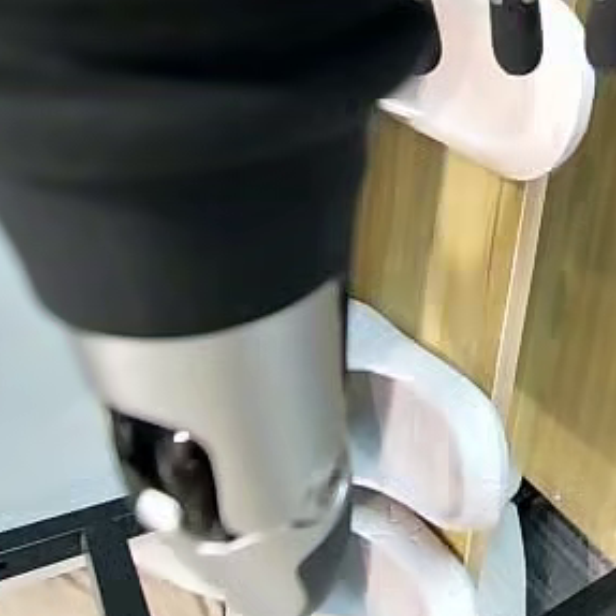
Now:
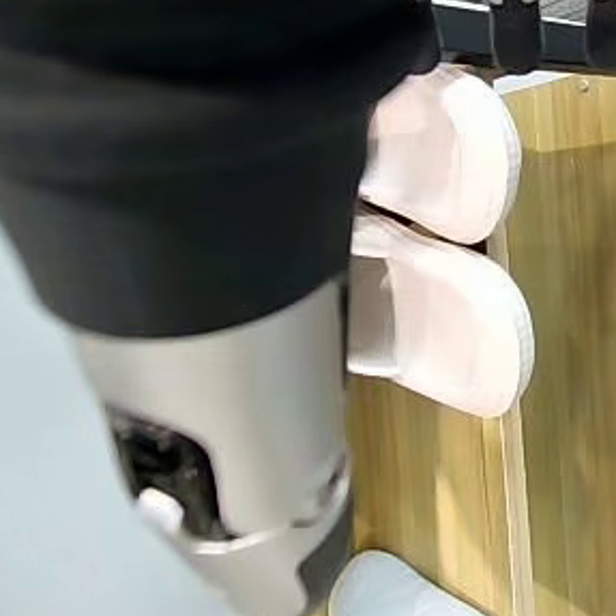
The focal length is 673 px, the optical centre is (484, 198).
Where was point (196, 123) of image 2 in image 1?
on the gripper
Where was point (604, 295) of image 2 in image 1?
out of view
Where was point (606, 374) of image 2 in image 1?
out of view
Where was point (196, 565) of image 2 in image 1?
on the gripper
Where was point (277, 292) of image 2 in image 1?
on the gripper
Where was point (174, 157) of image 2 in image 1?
on the gripper
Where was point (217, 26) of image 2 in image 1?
on the gripper
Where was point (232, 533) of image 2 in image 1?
on the gripper
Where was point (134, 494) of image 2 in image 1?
on the gripper
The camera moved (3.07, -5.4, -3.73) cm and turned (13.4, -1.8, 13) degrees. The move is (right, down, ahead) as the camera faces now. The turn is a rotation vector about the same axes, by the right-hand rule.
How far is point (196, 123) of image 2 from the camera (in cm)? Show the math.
Same point in image 1: it moves with the camera, so can't triangulate
Depth ≈ 4.5 cm
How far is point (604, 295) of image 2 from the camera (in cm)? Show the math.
Same point in image 1: out of view, so can't triangulate
Depth ≈ 53.0 cm
